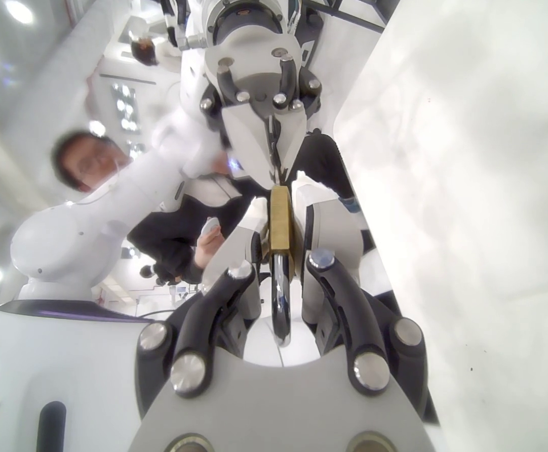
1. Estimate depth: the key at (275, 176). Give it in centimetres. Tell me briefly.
Looks like 14.1 cm.
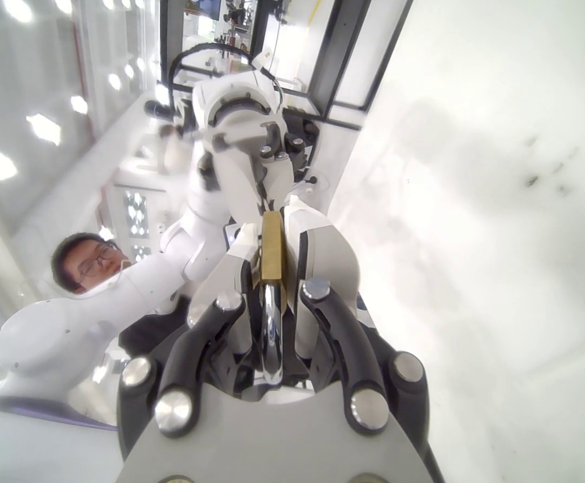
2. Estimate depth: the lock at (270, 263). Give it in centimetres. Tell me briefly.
Looks like 9.8 cm.
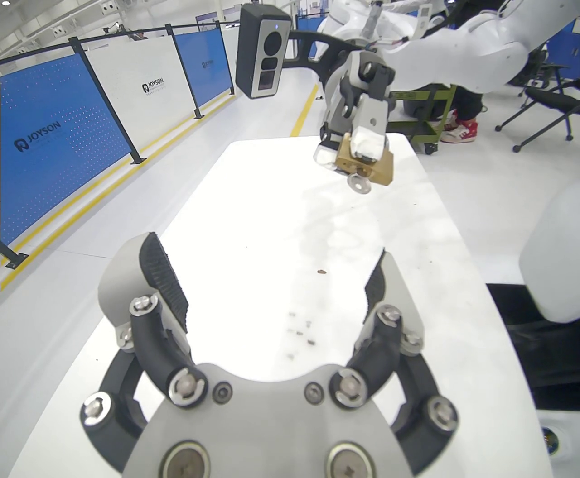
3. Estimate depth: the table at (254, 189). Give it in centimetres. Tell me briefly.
Looks like 55.6 cm.
